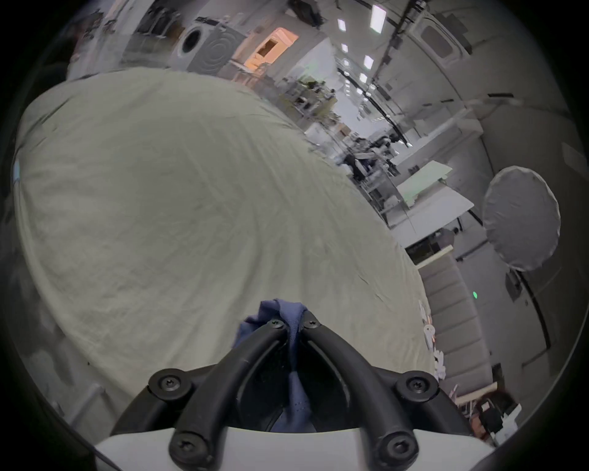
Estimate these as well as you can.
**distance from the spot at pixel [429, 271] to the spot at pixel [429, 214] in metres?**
2.327 metres.

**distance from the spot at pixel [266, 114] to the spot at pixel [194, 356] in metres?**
0.838 metres.

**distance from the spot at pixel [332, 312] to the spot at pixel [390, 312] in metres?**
0.322 metres.

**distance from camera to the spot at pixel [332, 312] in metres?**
0.288 metres.

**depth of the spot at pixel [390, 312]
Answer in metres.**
0.473 metres.

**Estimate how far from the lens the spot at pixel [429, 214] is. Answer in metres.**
2.755 metres.

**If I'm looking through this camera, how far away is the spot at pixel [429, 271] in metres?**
1.152 metres.

